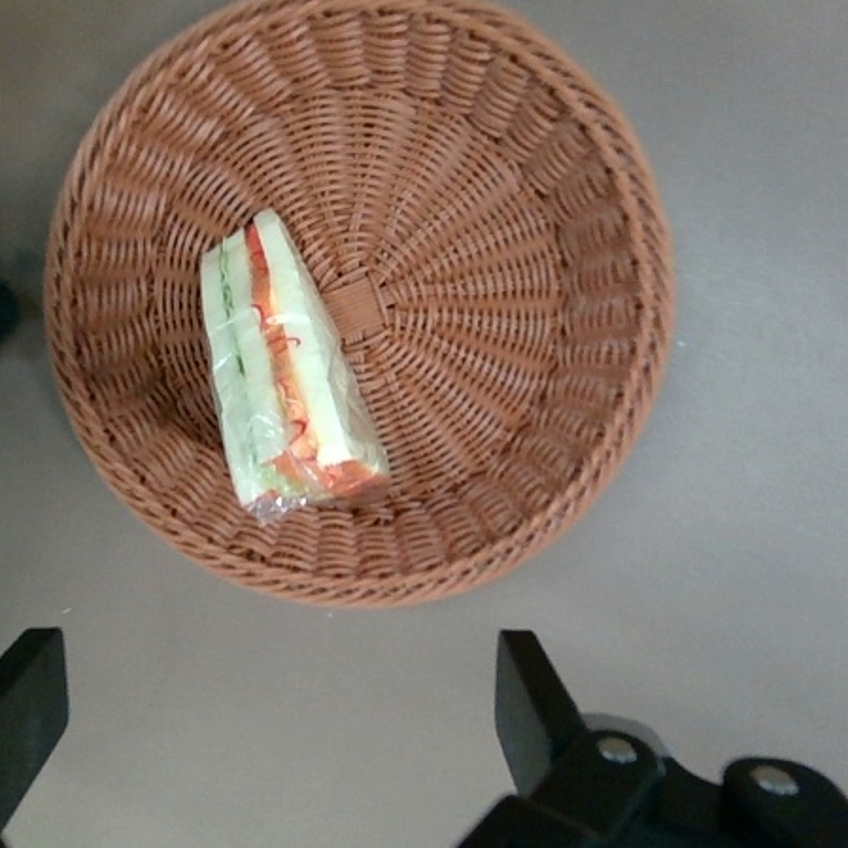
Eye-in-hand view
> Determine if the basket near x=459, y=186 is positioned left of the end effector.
no
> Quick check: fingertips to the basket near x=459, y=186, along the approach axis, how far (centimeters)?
22
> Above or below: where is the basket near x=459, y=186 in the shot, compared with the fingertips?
above
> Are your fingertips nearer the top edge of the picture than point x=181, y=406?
no
